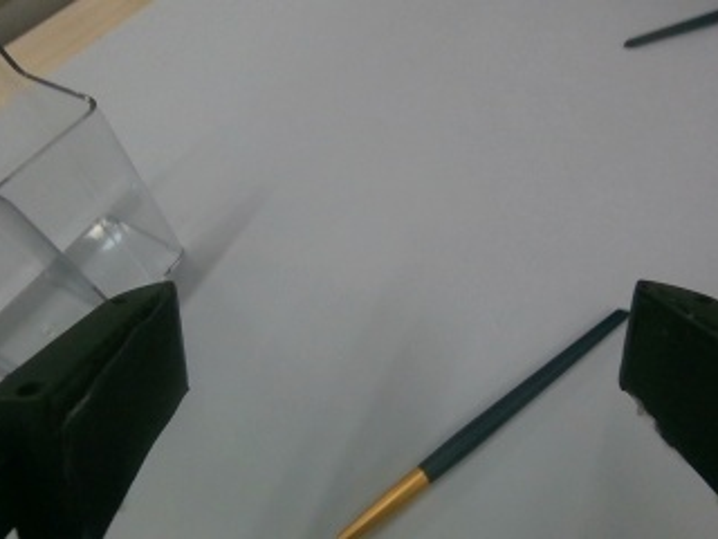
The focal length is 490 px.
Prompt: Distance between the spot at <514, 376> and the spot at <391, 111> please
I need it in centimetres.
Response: 17 centimetres

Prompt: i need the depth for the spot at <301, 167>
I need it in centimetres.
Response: 26 centimetres

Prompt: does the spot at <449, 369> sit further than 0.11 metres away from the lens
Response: Yes

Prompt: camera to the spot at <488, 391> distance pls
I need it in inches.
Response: 7 inches

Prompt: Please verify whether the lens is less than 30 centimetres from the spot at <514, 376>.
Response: Yes

